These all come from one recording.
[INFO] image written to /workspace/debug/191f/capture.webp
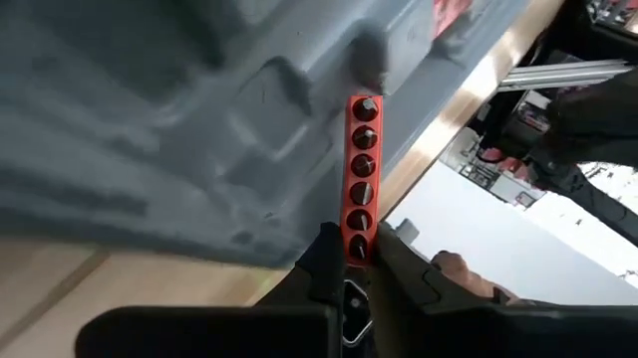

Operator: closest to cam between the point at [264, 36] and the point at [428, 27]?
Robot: The point at [264, 36].
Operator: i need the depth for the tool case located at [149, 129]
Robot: Approx. 6.3 cm.
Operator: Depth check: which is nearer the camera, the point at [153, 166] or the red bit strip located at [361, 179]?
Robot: The point at [153, 166].
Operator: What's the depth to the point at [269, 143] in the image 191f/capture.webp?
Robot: Approx. 9.6 cm.
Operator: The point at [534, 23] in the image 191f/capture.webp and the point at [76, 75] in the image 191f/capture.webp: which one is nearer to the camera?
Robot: The point at [76, 75] in the image 191f/capture.webp.
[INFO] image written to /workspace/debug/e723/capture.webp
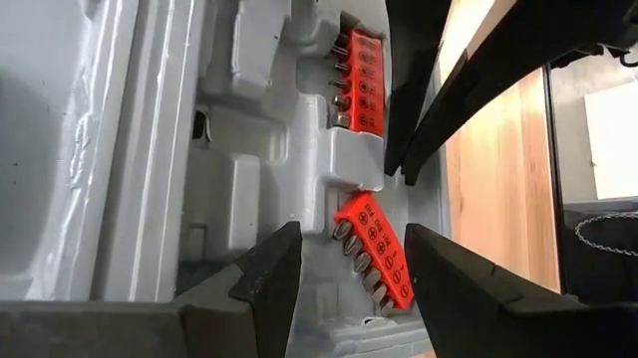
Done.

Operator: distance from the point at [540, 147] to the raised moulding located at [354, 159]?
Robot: Approx. 24.6 cm.
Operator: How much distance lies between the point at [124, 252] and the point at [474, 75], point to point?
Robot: Approx. 10.8 cm.
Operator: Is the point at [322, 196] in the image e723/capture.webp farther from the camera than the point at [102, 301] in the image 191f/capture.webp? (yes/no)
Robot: Yes.
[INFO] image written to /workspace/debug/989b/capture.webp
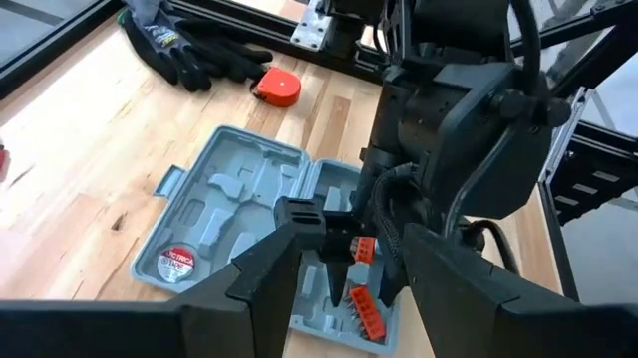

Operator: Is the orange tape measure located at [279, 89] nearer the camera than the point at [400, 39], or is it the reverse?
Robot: The point at [400, 39].
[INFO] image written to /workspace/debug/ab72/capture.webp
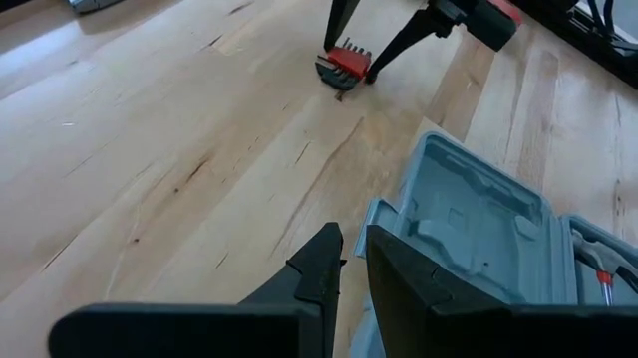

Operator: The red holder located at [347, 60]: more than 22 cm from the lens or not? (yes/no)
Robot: Yes.
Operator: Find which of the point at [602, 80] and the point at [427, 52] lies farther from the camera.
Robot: The point at [602, 80].
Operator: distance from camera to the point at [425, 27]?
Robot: Approx. 23.9 cm.
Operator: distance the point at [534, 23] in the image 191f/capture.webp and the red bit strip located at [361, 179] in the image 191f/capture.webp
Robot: Approx. 34.0 cm.
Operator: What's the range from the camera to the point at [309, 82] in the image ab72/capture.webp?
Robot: Approx. 26.1 cm.
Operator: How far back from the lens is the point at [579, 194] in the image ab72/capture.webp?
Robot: Approx. 31.3 cm.
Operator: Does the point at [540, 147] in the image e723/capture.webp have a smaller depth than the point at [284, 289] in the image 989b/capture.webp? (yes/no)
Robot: No.
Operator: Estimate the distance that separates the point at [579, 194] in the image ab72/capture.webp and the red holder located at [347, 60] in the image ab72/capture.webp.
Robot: Approx. 26.2 cm.
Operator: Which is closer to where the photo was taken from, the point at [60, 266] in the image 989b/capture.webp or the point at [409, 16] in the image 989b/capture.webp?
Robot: The point at [409, 16] in the image 989b/capture.webp.
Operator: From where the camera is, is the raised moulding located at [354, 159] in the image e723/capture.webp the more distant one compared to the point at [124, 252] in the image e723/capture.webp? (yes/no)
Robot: Yes.
